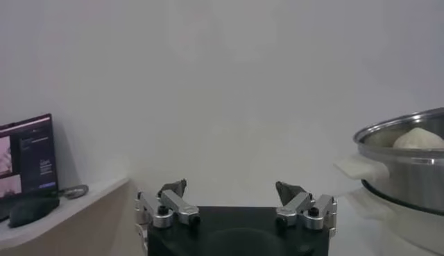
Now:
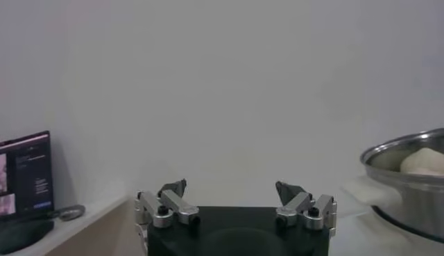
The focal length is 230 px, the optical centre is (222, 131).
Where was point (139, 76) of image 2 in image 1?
[138, 59]
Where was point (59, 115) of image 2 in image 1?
[60, 98]
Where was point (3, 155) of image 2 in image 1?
[7, 137]
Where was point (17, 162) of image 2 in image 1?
[21, 144]
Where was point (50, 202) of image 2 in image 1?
[55, 182]
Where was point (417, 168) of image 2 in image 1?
[408, 145]
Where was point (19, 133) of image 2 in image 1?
[22, 116]
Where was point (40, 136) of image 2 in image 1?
[42, 119]
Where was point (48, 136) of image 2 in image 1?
[50, 118]
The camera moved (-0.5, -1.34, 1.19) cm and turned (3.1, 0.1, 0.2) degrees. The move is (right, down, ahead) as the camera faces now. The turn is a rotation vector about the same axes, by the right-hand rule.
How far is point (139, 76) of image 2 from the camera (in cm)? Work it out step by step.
In image 1: (138, 59)
Lens distortion: small
With the camera's turn undone = (138, 59) rotated by (-3.1, -0.1, -0.2) degrees = (139, 73)
Parallax in y = 73 − 76 = -3 px, too small to triangulate
Depth ≈ 68.9 cm
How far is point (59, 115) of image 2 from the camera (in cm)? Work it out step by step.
In image 1: (60, 98)
Lens distortion: small
With the camera's turn undone = (60, 98) rotated by (-3.1, -0.1, -0.2) degrees = (60, 111)
Parallax in y = 111 − 115 = -4 px, too small to triangulate
Depth ≈ 72.2 cm
